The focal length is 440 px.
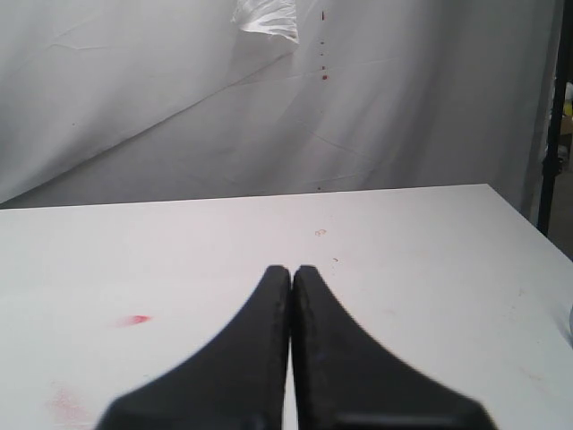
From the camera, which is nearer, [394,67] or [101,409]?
[101,409]

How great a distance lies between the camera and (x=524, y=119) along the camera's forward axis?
0.917m

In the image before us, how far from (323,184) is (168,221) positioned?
41.6 cm

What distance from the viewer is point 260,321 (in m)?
0.085

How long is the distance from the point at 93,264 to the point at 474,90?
0.766m

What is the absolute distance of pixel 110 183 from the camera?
913 millimetres

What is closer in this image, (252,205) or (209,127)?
(252,205)

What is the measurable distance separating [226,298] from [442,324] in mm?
210

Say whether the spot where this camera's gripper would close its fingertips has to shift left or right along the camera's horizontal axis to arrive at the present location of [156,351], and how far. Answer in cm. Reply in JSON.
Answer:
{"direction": "left", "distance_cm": 11.5}

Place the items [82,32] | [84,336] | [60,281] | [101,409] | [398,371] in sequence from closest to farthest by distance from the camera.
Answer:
1. [398,371]
2. [101,409]
3. [84,336]
4. [60,281]
5. [82,32]

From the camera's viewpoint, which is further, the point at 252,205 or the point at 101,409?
the point at 252,205

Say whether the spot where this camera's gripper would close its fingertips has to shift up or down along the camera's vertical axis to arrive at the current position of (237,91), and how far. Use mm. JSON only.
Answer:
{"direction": "up", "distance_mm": 236}

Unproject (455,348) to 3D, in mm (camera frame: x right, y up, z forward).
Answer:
(145, -130, 380)

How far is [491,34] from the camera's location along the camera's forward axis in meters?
0.852

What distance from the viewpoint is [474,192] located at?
2.138ft

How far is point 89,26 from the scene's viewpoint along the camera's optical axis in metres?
0.804

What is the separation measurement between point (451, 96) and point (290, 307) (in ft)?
2.912

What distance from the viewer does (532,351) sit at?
373mm

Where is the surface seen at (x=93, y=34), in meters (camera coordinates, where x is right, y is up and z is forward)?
(-0.348, 0.293, 0.809)

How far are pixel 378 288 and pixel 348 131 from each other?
0.503 metres

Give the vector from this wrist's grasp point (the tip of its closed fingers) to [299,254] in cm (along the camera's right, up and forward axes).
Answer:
(1.5, -3.6, 39.9)

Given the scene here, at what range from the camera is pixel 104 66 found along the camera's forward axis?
82.9 cm

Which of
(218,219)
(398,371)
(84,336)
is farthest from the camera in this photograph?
(218,219)

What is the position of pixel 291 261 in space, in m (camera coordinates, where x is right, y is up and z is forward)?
(0.007, -0.075, 0.508)

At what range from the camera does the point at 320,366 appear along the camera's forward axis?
68mm

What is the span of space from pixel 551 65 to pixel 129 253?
85.9 cm

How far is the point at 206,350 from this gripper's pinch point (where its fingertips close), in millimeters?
49
